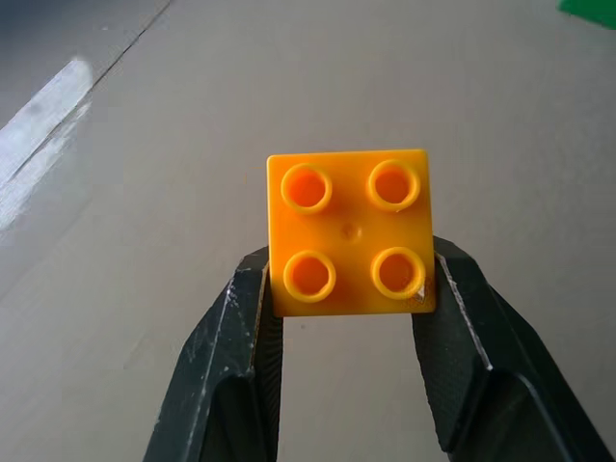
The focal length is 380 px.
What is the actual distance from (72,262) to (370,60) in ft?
0.528

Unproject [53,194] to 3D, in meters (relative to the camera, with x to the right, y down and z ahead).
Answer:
(-0.114, -0.016, 0.169)

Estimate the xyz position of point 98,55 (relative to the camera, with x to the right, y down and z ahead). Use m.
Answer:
(-0.105, -0.089, 0.190)

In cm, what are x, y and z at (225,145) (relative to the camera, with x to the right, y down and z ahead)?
(-3.7, -3.9, 17.1)

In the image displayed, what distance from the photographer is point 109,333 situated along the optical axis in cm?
14.9

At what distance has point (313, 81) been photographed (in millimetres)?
178

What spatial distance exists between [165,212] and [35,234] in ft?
0.190

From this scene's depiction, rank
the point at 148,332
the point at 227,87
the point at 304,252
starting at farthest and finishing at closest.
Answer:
1. the point at 227,87
2. the point at 148,332
3. the point at 304,252

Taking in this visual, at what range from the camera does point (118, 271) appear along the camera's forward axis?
0.512 feet

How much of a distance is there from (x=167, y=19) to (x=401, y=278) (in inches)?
7.53

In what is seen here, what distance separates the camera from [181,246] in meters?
0.157

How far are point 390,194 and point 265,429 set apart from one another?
0.051m

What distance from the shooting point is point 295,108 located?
0.175 m

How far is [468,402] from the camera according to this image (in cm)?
6.2

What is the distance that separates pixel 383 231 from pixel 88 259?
0.443 feet

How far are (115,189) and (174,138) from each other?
35 millimetres

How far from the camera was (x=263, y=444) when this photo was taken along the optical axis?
0.067 meters

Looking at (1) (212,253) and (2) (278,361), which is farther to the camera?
(1) (212,253)

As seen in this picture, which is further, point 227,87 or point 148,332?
point 227,87

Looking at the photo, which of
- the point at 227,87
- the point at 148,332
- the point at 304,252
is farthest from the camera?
the point at 227,87

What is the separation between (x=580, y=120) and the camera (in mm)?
164

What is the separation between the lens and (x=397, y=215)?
78 mm

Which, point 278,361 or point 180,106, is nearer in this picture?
point 278,361
